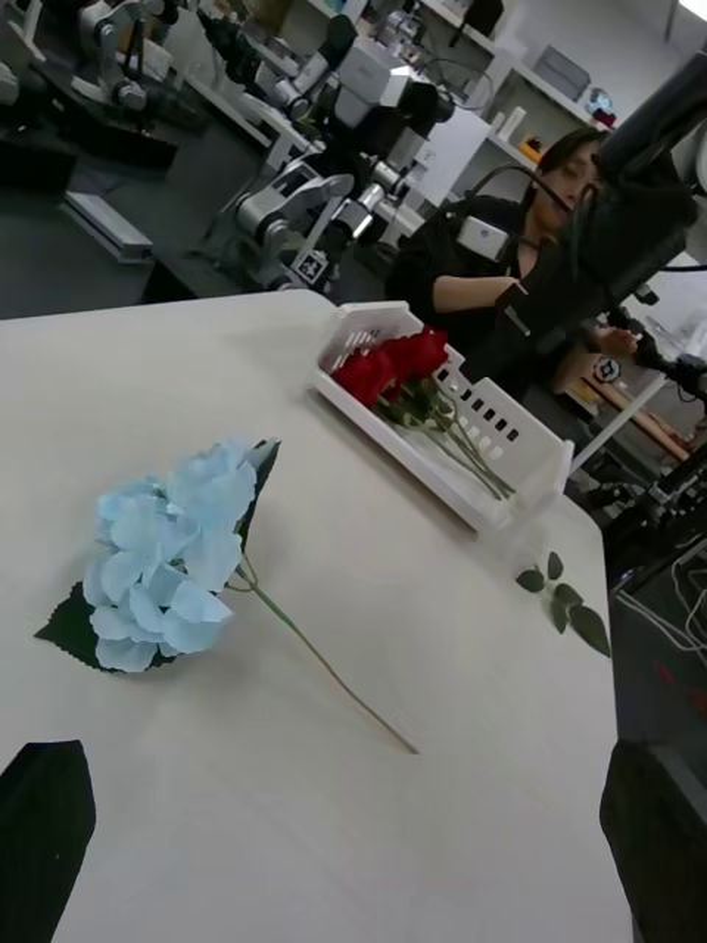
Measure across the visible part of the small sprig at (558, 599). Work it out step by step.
True size ≈ 12.2 cm
Edge pixels: (535, 566), (591, 646)
Size in pixels = √((591 - 535)² + (646 - 566)²) = 98 px
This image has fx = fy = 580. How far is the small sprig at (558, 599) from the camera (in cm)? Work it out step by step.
Depth = focal length × true size / size in pixels = 580 × 12.2 / 98 = 72.2 cm
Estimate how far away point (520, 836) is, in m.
0.430
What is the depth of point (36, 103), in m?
2.518
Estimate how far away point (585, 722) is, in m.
0.586
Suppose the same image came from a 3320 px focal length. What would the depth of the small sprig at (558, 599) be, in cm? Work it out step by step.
Depth = focal length × true size / size in pixels = 3320 × 12.2 / 98 = 413.3 cm
